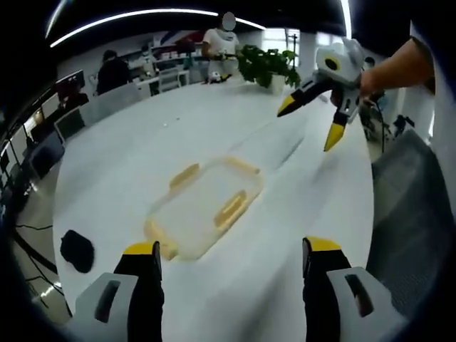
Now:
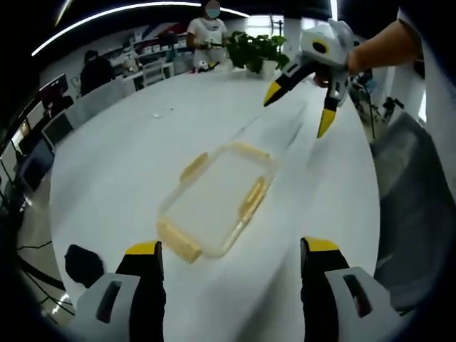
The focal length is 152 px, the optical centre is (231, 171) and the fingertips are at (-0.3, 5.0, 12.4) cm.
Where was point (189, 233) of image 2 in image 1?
[170, 235]
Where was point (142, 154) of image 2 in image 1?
[144, 159]
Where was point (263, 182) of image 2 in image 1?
[244, 196]
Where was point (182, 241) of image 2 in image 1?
[163, 241]
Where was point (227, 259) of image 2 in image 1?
[203, 262]
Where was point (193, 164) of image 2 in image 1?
[183, 174]
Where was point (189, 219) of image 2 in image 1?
[173, 223]
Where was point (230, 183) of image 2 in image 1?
[215, 194]
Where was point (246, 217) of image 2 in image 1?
[223, 227]
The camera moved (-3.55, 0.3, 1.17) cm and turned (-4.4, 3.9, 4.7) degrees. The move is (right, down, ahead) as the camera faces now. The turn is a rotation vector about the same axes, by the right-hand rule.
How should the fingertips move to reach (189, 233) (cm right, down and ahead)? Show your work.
In image 1: (170, 235)
Lens distortion: too large to triangulate
Estimated depth: about 17.0 cm
Right of the camera: about -5.2 cm
Down from the camera: about 7.6 cm
From the fingertips = (right, down, depth) - fingertips = (-5.2, 7.6, 17.0) - (-0.3, 5.0, 12.4) = (-4.9, 2.6, 4.6) cm
Would closing now pinch that exact spot? no
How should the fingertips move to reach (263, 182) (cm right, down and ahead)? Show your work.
In image 1: (244, 196)
Lens distortion: small
Corrected for the turn = (244, 196) rotated by (4.4, -3.9, -4.7) degrees = (235, 183)
Disparity in x = 235 - 263 = -28 px
Pixels from centre = 235 - 231 = 4 px
Depth = (focal length * move right - pixels from centre * move ahead) / disparity = (152 * (-3.55) - 4 * 1.17) / (-28) = (-539.6 - 4.68) / (-28) = -544.28 / (-28) = 19.4 cm
Right of the camera = (x - centre x) * depth / focal length = (263 - 231) * 19.4 / 152 = 4.1 cm
Down from the camera = (y - centre y) * depth / focal length = (182 - 171) * 19.4 / 152 = 1.4 cm
From the fingertips = (right, down, depth) - fingertips = (4.1, 1.4, 19.4) - (-0.3, 5.0, 12.4) = (4.4, -3.6, 7.0) cm
Would closing now pinch that exact spot? no
